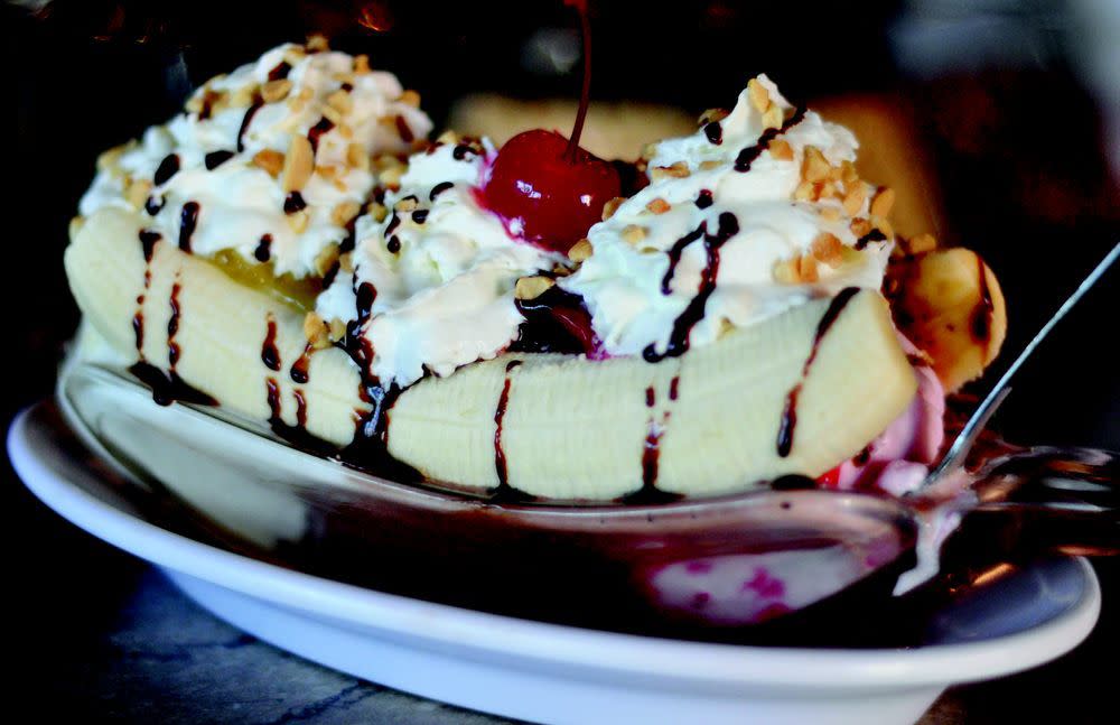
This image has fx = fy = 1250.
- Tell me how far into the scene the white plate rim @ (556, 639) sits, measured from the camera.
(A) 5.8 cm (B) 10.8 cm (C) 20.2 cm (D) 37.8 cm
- C
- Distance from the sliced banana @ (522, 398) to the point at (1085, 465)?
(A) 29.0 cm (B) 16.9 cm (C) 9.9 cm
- C
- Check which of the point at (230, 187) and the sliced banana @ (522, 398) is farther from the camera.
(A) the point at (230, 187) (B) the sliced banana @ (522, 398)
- A
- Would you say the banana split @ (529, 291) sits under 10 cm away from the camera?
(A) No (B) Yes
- A
